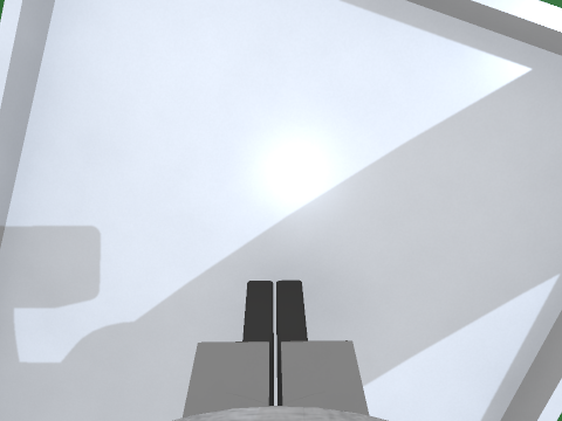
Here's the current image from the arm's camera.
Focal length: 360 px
How far from the tray seen at [309, 167] is the spot at pixel [101, 89]? In millimetres, please. Digits only.
Answer:
79
Work out how far the spot at pixel [447, 236] is from the spot at pixel [155, 222]. In millimetres, please. Digits only.
Answer:
106
When you look at this picture and think about how far things are from the camera, which would you say is nearer, the spot at pixel [439, 117] or the spot at pixel [86, 325]?
Answer:
spot at pixel [439, 117]
how far away is the tray seen at [309, 167] from the camera in this shot
In millimetres, please. Digits only.
Answer:
128
What's the distance to the spot at pixel [155, 222] from the camera position? In millimetres, please. Digits only.
Answer:
135
Roughly how far is the spot at pixel [27, 305] from the spot at pixel [439, 117] in the actual scene? In millimetres, please. Digits only.
Answer:
171
